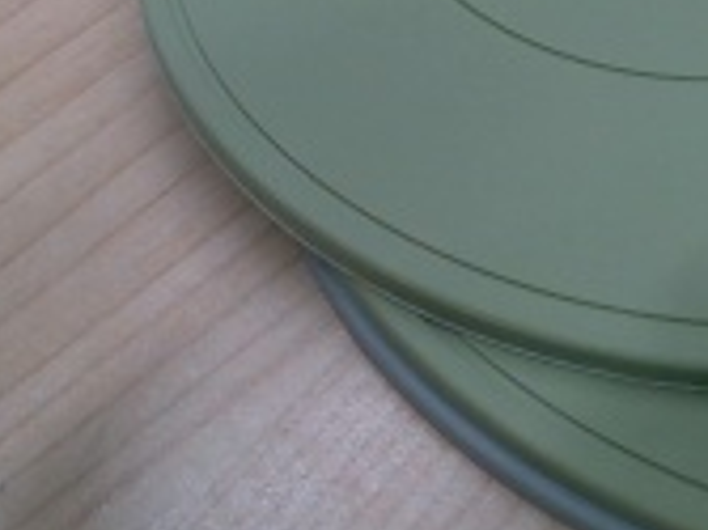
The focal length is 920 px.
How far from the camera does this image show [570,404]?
0.107 metres

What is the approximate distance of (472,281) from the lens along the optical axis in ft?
0.363

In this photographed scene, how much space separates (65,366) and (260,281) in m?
0.028

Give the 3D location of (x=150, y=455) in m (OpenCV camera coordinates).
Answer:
(-0.025, 0.024, 0.114)

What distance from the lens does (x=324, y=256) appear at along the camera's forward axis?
118mm

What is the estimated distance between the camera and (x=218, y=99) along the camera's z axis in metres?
0.110

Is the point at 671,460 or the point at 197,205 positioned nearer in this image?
the point at 671,460

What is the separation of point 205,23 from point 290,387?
1.90 inches

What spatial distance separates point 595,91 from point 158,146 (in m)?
0.063

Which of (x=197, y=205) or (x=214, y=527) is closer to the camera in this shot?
(x=214, y=527)

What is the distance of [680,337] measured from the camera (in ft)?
0.344

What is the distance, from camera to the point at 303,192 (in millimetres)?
116

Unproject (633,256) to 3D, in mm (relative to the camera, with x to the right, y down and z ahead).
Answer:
(33, -1, 113)

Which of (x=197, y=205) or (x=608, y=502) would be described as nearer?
(x=608, y=502)

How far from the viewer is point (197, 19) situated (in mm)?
118

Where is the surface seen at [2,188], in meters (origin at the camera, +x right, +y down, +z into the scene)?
(-0.052, -0.011, 0.132)

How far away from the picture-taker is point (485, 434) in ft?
0.361

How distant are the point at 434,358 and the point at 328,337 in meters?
0.016

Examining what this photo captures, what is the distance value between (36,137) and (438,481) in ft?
0.255

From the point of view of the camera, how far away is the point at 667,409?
107 millimetres
